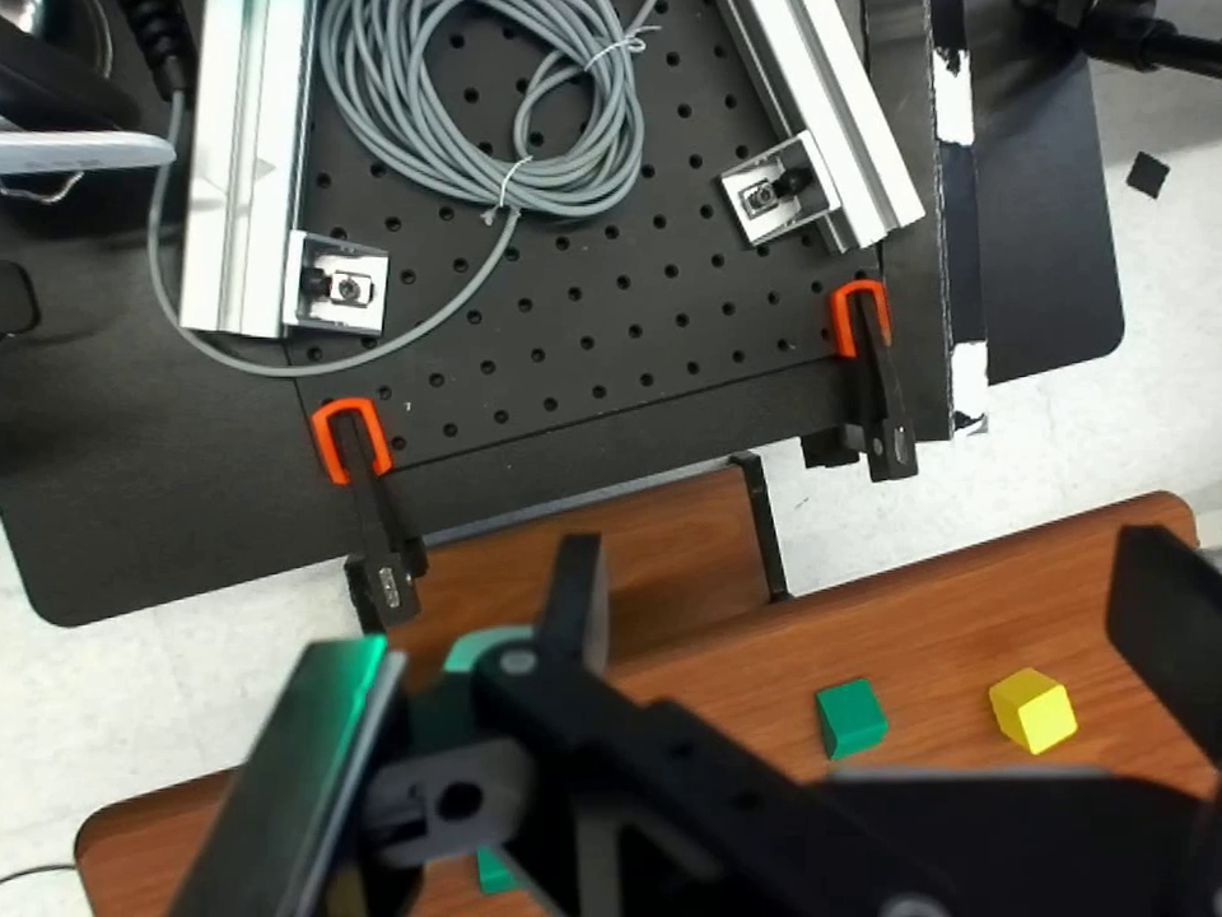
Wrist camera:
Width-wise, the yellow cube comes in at 0.042 metres.
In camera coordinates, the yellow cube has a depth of 0.491 metres.
